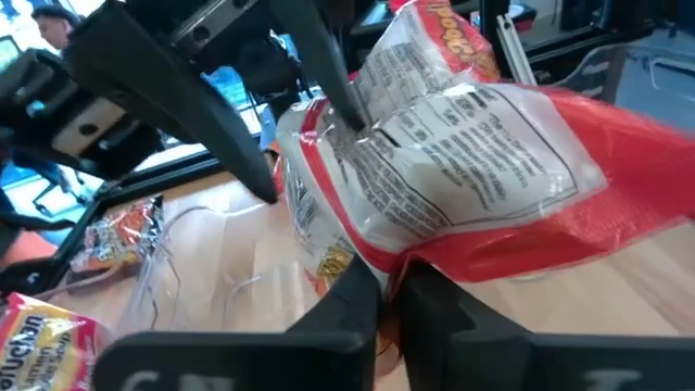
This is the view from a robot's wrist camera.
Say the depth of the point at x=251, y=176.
Roughly 118 mm
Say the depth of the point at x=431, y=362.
Roughly 66 mm
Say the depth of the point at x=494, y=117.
Roughly 87 mm
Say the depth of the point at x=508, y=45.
Roughly 549 mm
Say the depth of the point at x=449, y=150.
Roughly 86 mm
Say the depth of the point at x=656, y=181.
Roughly 82 mm
